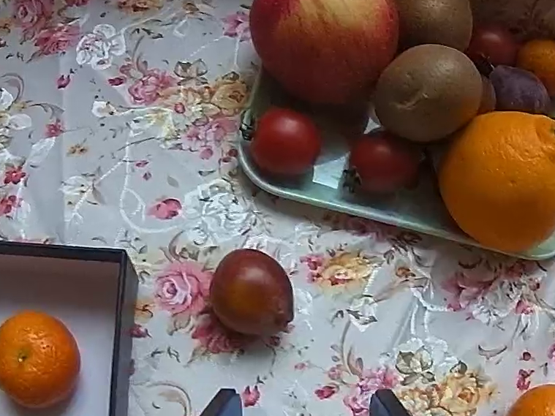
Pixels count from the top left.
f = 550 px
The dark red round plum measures 38 mm across.
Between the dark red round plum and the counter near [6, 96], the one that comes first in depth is the dark red round plum.
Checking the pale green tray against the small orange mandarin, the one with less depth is the small orange mandarin.
